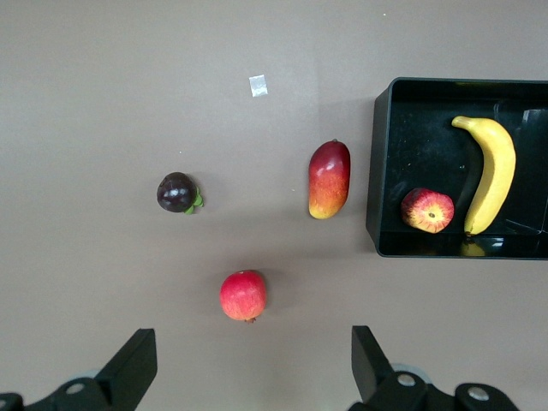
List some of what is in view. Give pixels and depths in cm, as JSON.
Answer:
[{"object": "dark purple fruit", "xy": [176, 192], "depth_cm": 49.6}, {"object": "box", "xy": [382, 172], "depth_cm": 44.6}, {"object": "apple", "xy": [427, 210], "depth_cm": 48.3}, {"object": "small pale scrap", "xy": [258, 85], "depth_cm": 51.2}, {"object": "red-yellow mango", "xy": [330, 179], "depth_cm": 48.7}, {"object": "banana", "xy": [492, 172], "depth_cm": 50.8}]

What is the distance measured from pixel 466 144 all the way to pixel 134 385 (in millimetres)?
568

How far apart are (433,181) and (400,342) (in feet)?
0.968

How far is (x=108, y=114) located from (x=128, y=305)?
1.085 feet

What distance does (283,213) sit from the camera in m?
0.555

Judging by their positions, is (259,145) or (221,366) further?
(221,366)

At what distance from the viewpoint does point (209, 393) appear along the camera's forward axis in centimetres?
62.9

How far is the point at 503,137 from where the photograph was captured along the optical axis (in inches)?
19.42

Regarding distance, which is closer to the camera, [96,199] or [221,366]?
[96,199]

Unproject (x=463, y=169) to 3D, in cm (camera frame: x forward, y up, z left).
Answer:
(53.9, 6.6, -30.6)

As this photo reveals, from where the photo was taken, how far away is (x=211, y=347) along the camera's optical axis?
1.996ft

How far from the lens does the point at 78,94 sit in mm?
517

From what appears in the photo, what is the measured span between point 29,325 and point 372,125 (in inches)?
27.62

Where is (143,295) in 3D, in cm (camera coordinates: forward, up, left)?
(58.9, -15.4, 23.7)

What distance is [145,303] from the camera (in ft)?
1.941

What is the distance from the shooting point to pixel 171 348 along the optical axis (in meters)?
0.610

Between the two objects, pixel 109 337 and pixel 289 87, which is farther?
pixel 109 337

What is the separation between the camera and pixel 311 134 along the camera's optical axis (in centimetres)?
52.8
